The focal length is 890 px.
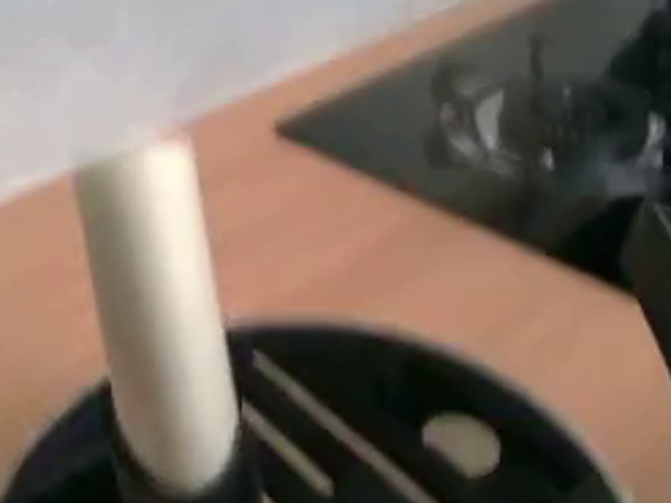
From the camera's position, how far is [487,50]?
0.794 m

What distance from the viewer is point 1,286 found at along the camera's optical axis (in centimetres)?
55.7

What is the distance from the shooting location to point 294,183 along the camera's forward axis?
2.055ft

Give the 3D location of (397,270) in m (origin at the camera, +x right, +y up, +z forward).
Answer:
(0.036, -0.012, 0.553)

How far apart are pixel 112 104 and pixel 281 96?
14.3 cm

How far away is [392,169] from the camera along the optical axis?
64.6cm

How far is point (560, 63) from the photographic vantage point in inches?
29.74

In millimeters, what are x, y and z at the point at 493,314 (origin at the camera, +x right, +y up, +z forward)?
(89, -37, 524)

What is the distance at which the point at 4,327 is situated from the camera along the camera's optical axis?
1.725 feet

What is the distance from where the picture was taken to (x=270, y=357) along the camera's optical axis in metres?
0.233

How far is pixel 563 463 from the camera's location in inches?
8.03

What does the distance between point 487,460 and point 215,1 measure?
566 millimetres

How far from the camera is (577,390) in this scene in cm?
48.1

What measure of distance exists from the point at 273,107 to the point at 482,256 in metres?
0.245

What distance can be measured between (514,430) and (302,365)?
0.055m

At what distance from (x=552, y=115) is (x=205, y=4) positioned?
27.6cm

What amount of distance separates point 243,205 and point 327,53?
257mm

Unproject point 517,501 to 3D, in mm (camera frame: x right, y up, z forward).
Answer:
(38, -54, 195)
